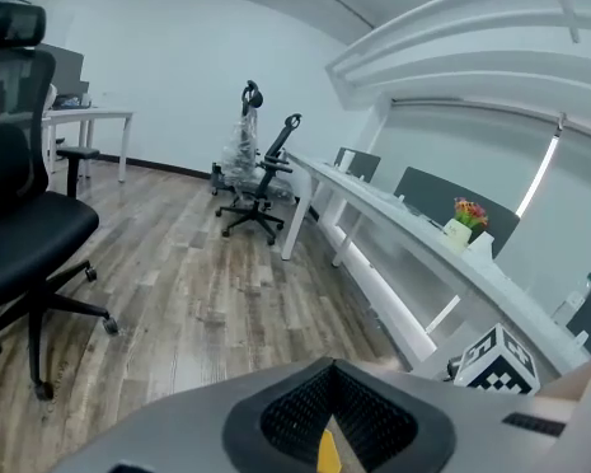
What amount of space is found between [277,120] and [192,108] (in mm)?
1122

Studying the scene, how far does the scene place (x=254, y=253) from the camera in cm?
148.0

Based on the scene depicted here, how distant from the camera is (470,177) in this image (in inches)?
38.59

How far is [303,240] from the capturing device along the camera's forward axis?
198.2 cm

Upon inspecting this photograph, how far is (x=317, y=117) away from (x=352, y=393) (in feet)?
10.096

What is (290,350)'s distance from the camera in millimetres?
820

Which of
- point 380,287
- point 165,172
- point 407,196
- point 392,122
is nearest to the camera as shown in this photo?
point 407,196

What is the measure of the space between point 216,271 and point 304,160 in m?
0.968

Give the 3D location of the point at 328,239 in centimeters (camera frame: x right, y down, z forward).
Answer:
(38.8, 3.3, 225.5)

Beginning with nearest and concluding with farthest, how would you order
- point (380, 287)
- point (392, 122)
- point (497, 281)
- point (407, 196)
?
1. point (497, 281)
2. point (407, 196)
3. point (380, 287)
4. point (392, 122)

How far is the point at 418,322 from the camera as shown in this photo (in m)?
1.126

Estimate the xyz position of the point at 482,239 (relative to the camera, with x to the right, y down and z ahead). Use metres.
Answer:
(0.754, -0.016, 0.567)

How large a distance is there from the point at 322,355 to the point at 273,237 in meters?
1.066

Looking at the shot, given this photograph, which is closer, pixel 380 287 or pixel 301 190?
pixel 380 287

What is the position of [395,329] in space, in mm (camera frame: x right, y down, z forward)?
(664, 622, 1070)

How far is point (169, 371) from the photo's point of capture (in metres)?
0.569

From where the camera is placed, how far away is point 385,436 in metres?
0.047

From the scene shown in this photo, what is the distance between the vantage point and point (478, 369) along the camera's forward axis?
9.6cm

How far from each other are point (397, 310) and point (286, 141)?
100.06 inches

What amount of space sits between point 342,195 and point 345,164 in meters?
0.836

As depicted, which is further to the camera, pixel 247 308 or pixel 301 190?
pixel 301 190

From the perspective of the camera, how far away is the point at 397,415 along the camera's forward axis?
0.149 feet

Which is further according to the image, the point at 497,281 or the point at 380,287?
the point at 380,287
